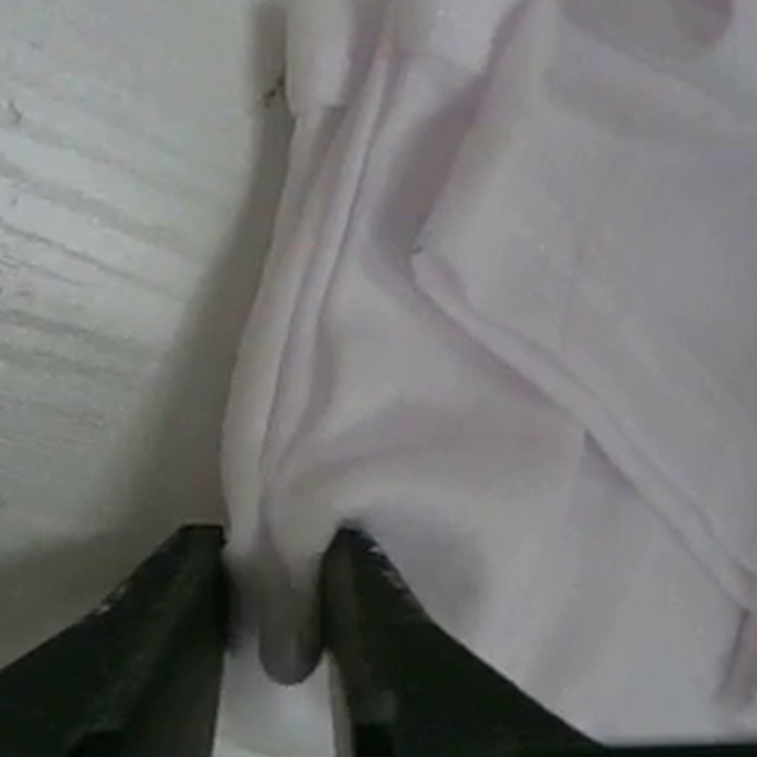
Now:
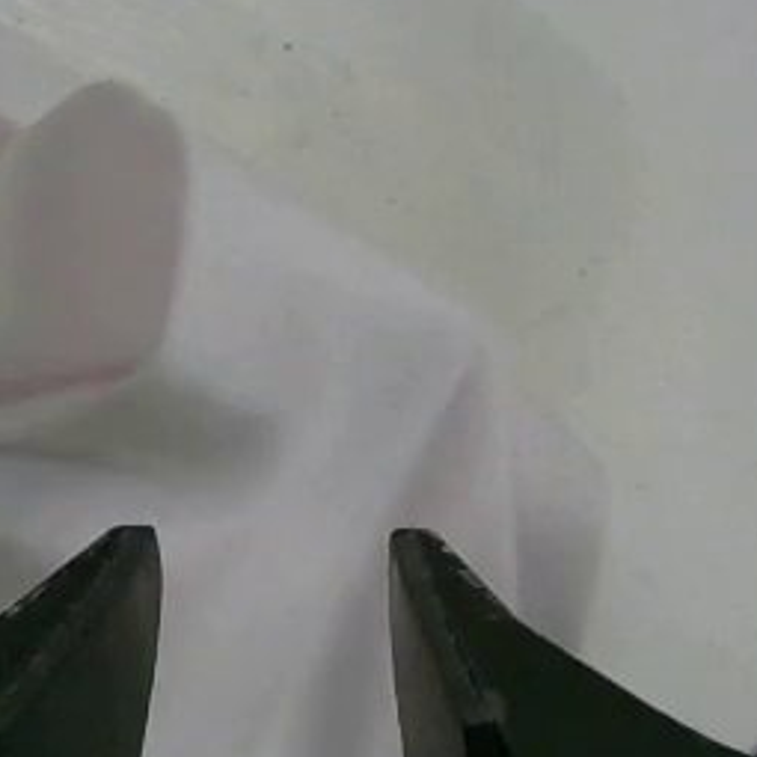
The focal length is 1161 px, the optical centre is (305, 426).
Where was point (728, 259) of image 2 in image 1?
out of view
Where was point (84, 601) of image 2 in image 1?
on the gripper
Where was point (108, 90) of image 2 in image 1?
out of view
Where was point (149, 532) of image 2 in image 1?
moved
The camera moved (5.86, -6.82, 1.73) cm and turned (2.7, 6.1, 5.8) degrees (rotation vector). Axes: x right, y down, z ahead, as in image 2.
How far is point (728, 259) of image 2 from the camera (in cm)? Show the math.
Same point in image 1: out of view, so can't triangulate
Depth ≈ 33.6 cm
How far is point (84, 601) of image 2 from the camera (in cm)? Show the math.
Same point in image 1: it moves with the camera, so can't triangulate
Depth ≈ 11.5 cm
